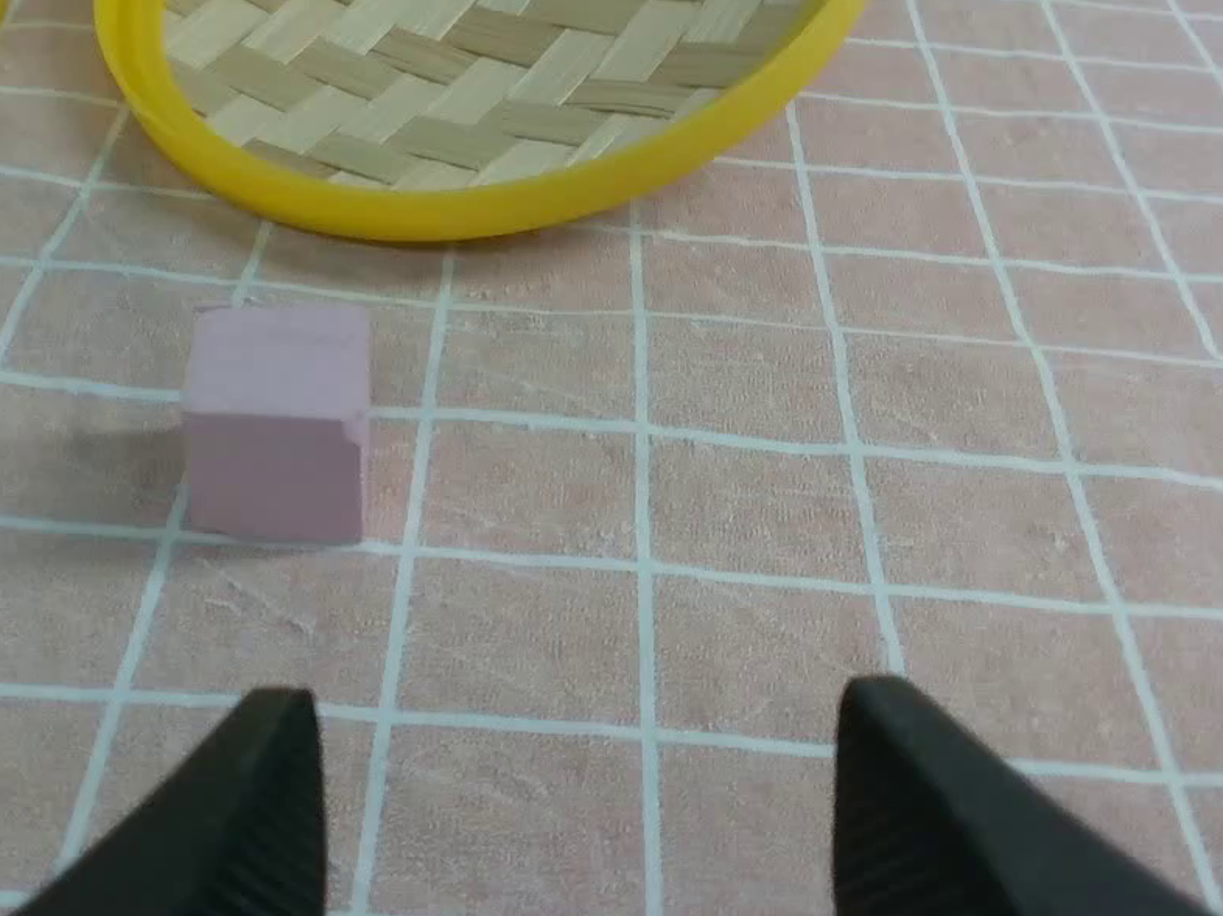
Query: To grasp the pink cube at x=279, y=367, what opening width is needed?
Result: 3.4 centimetres
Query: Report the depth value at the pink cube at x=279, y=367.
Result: 27.4 centimetres
